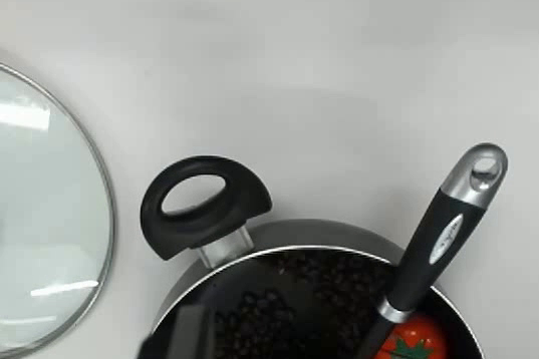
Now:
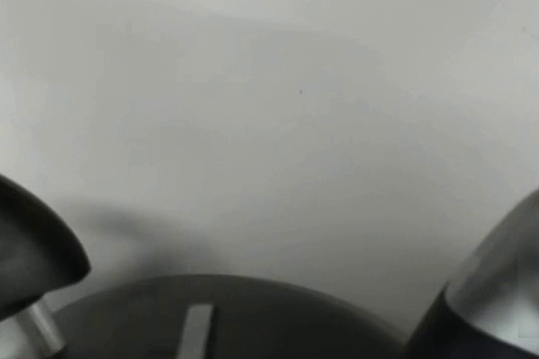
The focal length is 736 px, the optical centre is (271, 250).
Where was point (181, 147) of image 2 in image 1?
[277, 153]
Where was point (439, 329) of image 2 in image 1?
[441, 205]
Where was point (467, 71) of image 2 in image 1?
[425, 107]
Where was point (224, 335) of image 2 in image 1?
[332, 234]
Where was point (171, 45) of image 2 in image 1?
[273, 99]
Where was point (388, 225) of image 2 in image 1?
[389, 188]
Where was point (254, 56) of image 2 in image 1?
[317, 103]
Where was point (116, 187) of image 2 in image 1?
hidden
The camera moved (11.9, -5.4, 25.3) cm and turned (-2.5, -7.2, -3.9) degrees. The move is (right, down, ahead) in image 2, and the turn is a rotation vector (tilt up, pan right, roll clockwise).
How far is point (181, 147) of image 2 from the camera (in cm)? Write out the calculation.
Match in image 1: (277, 153)
Lens distortion: small
Without the rotation = (277, 153) rotated by (2.5, 7.2, 3.9) degrees = (378, 123)
Parallax in x = 378 - 181 = 197 px
Pixels from centre = 378 - 271 = 107 px
Depth = (focal length × move right - pixels from centre × move ahead) / parallax = (736 × 11.9 - 107 × 25.3) / 197 = (8758.4 - 2707.1) / 197 = 6051.3 / 197 = 30.7 cm
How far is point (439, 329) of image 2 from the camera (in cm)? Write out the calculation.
Match in image 1: (441, 205)
Lens distortion: small
Without the rotation = (441, 205) rotated by (2.5, 7.2, 3.9) degrees = (547, 186)
Parallax in y = 186 - 329 = -143 px
Pixels from centre = 186 - 250 = -64 px
Depth = (focal length × move down - pixels from centre × move ahead) / parallax = (736 × (-5.4) - (-64) × 25.3) / (-143) = (-3974.4 - (-1619.2)) / (-143) = -2355.2 / (-143) = 16.5 cm
